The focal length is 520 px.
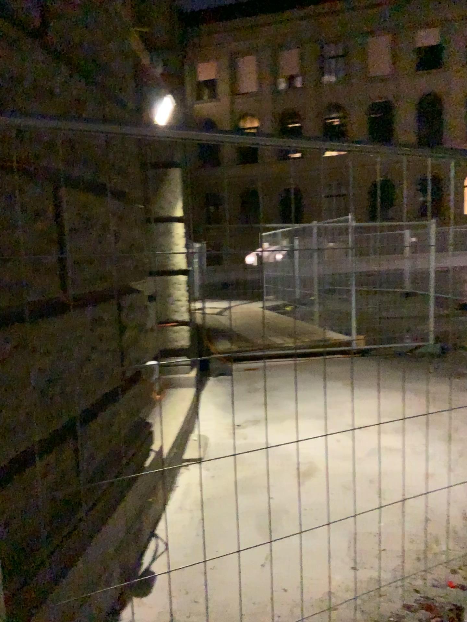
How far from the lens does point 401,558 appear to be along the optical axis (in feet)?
8.80

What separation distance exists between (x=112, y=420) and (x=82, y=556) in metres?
0.59

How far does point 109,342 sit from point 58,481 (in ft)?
2.82

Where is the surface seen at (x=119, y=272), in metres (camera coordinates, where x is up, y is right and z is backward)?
(0.17, -0.59, -2.68)

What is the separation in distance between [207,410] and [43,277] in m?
2.66

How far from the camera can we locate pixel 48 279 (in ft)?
6.47

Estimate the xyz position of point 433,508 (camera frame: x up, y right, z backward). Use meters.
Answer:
(-1.19, 1.17, -3.02)

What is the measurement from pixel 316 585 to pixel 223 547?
54 centimetres

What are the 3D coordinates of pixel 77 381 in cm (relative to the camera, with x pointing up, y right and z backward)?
(-32, -63, -212)

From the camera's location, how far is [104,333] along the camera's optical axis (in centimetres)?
246

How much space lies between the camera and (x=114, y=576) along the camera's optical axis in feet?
7.10

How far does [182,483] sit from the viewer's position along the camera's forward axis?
342cm

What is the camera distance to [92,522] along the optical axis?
2074mm

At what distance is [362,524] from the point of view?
9.77 ft

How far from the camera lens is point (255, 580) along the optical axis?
2.52 metres

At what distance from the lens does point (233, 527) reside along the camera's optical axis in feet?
9.72
